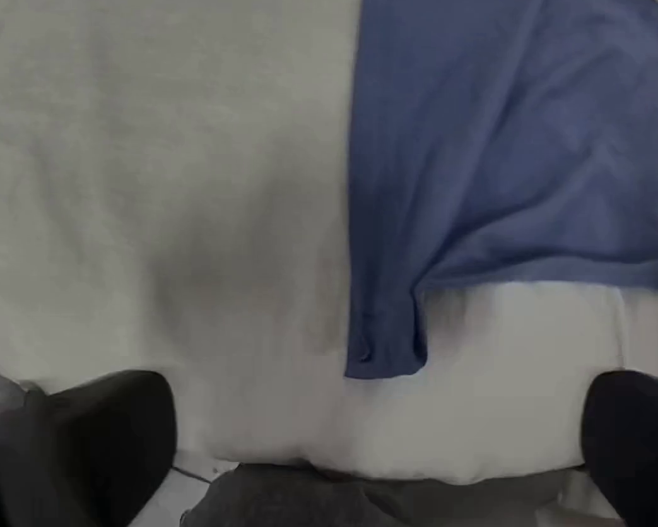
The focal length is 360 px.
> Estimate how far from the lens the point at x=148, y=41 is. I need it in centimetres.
15.6 centimetres
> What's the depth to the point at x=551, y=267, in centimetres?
15.7 centimetres
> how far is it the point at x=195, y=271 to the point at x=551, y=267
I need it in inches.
6.6 inches
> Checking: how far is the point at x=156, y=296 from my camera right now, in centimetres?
14.9 centimetres
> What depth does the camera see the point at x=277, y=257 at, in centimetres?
15.8 centimetres
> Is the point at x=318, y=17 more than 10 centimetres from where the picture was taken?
yep
